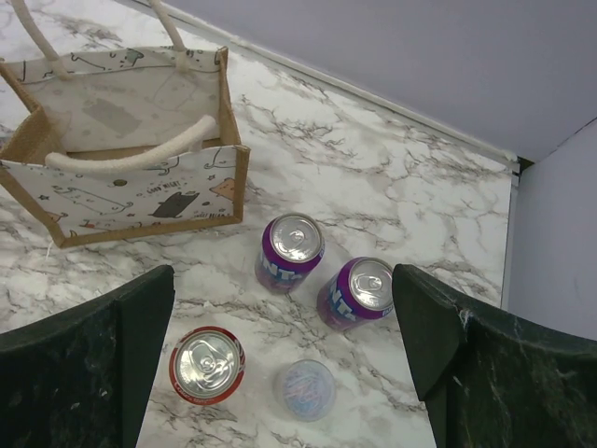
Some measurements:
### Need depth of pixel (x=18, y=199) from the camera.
roughly 0.337 meters

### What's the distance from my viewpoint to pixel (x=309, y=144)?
roughly 0.557 meters

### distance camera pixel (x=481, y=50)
roughly 0.511 meters

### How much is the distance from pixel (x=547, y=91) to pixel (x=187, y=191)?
roughly 0.526 meters

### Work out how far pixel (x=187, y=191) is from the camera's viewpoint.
roughly 0.387 meters

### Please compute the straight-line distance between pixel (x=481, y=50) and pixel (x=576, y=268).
roughly 0.320 meters

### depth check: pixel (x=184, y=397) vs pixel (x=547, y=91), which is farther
pixel (x=547, y=91)

